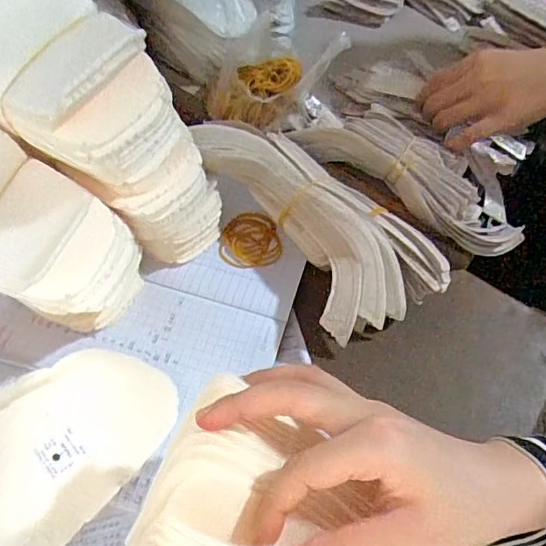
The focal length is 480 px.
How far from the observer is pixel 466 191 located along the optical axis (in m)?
0.46

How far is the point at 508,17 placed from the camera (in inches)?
27.23

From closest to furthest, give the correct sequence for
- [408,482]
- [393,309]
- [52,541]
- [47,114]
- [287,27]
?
[408,482] < [47,114] < [52,541] < [393,309] < [287,27]

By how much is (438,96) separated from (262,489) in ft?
1.36

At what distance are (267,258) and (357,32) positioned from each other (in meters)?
0.42

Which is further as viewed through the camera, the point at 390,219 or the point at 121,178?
the point at 390,219

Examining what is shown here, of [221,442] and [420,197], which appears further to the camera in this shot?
[420,197]

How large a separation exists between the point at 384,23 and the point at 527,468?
0.64m

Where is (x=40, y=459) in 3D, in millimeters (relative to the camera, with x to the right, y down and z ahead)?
(-154, 124, 319)

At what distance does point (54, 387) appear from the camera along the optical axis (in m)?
0.33

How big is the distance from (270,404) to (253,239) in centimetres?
24.2

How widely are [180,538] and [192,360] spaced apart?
196 mm

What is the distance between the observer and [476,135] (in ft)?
1.54

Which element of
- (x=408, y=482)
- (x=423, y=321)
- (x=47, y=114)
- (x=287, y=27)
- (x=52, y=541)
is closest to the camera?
(x=408, y=482)

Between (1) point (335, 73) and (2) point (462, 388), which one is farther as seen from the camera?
(1) point (335, 73)

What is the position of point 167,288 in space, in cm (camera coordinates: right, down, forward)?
(-9.3, 1.4, 42.3)

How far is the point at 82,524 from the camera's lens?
31.7 centimetres

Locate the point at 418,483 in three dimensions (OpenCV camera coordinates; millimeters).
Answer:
(66, 95, 218)

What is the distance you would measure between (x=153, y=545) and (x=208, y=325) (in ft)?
0.72

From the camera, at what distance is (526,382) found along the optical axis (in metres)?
0.41

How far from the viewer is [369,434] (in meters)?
0.23

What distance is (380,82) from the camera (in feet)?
1.80

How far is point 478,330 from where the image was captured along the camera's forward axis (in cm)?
44.1
